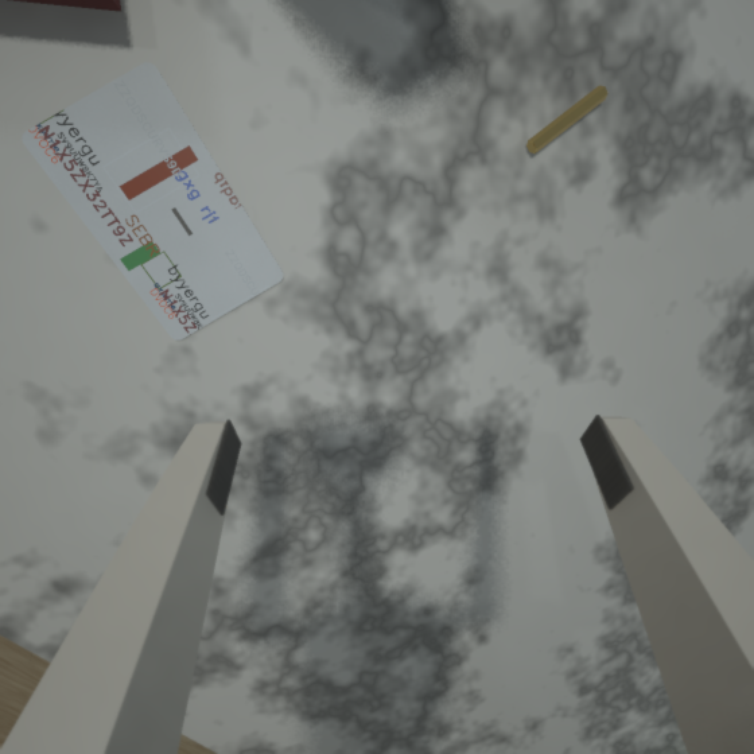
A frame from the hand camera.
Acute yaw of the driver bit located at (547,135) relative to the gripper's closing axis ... 36°
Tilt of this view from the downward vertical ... 19°
